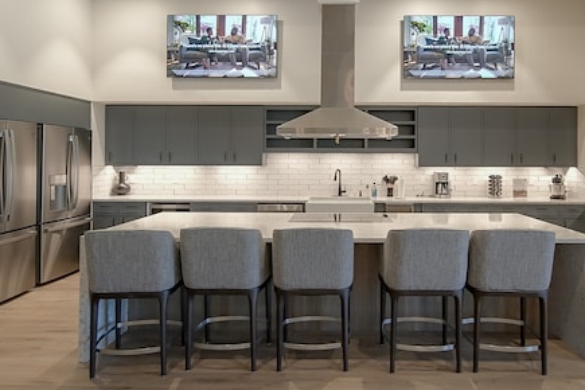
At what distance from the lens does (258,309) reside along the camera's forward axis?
3973mm

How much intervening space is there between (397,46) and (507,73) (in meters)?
1.49

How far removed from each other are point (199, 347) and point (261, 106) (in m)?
4.18

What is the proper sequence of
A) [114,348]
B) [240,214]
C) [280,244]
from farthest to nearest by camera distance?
[240,214], [114,348], [280,244]

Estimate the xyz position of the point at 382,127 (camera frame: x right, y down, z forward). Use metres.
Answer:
(0.78, -0.58, 4.16)

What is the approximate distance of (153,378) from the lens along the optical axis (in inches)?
127

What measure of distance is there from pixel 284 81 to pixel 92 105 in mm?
2605

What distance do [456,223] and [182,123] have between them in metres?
4.46

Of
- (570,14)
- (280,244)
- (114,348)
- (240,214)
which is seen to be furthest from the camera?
(570,14)

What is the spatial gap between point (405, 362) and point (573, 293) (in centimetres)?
132

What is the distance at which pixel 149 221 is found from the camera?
4.10 meters

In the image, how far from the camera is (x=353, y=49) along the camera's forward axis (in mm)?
4386

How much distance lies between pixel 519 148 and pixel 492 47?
145 cm

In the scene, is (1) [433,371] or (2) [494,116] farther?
(2) [494,116]

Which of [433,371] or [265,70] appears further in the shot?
[265,70]

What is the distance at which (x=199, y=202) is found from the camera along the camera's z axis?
6.59 meters

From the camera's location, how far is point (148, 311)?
4070 millimetres

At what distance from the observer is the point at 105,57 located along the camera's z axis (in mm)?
6653

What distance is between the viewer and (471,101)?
6357 mm

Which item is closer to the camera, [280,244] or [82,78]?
[280,244]

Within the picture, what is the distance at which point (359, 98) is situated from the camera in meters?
6.45

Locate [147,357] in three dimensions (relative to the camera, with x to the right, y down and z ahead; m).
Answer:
(-1.01, 1.13, 3.59)

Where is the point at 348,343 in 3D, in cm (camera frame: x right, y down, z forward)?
(40, 104, 350)
